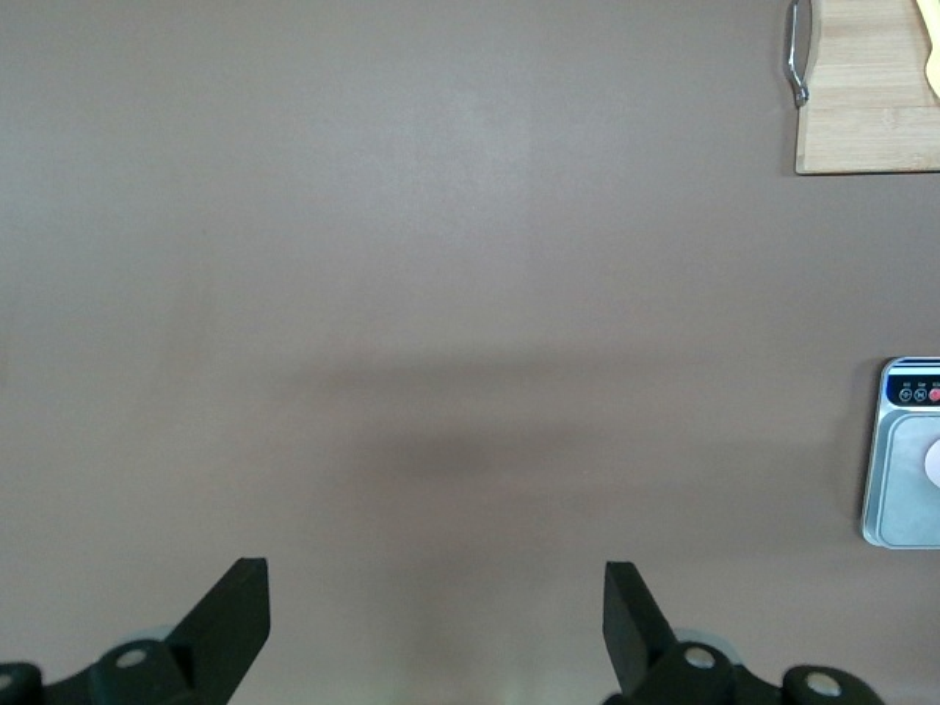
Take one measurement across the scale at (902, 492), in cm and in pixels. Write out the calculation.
Physical size ≈ 19.6 cm
Edge pixels: (901, 359), (901, 548)
Apparent size = 548 - 359 = 189 px
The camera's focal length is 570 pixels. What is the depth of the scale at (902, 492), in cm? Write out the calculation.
Depth = focal length × physical size / apparent size = 570 × 19.6 / 189 = 59.1 cm
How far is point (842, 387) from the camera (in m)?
0.576
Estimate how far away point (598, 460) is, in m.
0.597
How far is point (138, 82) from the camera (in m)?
0.525
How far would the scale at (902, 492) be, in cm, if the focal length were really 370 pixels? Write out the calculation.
Depth = focal length × physical size / apparent size = 370 × 19.6 / 189 = 38.4 cm
